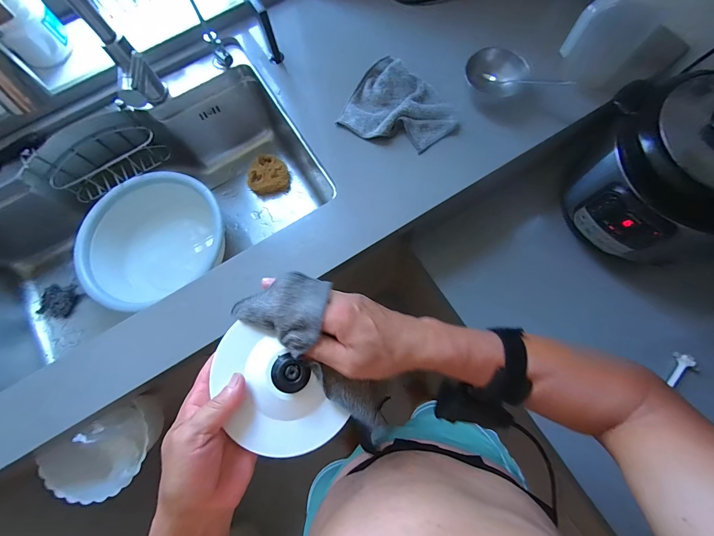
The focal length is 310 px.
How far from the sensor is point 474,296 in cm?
90.2

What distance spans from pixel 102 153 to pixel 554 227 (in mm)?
1095

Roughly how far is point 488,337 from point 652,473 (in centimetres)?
14.4

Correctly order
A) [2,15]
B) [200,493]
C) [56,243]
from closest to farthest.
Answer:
[200,493]
[2,15]
[56,243]

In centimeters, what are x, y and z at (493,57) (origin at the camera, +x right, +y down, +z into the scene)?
(24.7, -37.9, 55.9)

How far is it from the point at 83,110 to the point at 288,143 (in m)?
0.423

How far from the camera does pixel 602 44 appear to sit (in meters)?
0.571

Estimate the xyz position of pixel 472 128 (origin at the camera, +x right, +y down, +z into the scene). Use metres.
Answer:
(0.221, -0.267, 0.592)

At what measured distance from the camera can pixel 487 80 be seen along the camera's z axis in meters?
0.575

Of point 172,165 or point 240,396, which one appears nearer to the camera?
point 240,396

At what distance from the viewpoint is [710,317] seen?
0.598m

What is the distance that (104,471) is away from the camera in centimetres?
55.2

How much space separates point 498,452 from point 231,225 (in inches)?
28.31

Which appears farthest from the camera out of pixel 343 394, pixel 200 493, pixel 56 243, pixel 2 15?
pixel 56 243

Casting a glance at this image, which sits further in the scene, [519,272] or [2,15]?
[519,272]

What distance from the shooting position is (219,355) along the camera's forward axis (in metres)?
0.296

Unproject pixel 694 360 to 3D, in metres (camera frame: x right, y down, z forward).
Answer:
(0.661, 0.181, 0.607)

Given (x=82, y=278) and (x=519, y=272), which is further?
(x=519, y=272)

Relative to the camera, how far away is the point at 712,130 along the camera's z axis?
471 millimetres

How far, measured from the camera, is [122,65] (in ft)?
1.859

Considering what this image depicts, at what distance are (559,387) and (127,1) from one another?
0.896 meters

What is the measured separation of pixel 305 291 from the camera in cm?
30.9

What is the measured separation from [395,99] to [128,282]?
704mm
